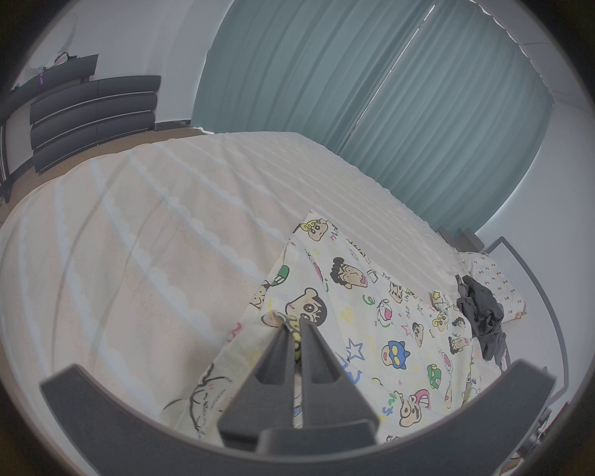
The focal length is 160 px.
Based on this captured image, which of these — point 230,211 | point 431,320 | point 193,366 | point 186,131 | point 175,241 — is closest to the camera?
point 193,366

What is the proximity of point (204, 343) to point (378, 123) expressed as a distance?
1.52m

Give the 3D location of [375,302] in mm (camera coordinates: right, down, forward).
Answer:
(115, 95, 211)

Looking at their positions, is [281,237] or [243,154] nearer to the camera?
[281,237]

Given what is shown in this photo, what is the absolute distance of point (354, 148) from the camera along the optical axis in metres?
1.18

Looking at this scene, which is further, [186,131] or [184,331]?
[186,131]

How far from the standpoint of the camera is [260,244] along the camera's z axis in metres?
0.21

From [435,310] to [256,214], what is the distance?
44.3cm

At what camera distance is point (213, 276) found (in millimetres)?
149

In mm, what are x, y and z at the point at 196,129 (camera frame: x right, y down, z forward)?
(-1224, -1323, 1526)

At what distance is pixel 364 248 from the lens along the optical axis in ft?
1.03

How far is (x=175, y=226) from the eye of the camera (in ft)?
0.54

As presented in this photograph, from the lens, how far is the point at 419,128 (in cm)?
91.3

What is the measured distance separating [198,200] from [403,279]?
415 millimetres

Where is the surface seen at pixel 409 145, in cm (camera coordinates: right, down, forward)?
(91.3, -74.3, 101.8)

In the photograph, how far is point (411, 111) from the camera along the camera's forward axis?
86.3 centimetres

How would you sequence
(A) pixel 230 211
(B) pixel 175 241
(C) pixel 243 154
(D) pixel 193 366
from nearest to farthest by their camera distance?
(D) pixel 193 366 → (B) pixel 175 241 → (A) pixel 230 211 → (C) pixel 243 154

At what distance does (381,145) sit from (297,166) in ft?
3.48

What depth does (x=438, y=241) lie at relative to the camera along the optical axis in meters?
0.83

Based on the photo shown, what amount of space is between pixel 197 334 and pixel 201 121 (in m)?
2.19

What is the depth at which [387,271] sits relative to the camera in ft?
0.97

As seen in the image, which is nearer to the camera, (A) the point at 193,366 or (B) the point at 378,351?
(A) the point at 193,366

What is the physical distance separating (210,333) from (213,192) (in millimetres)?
204
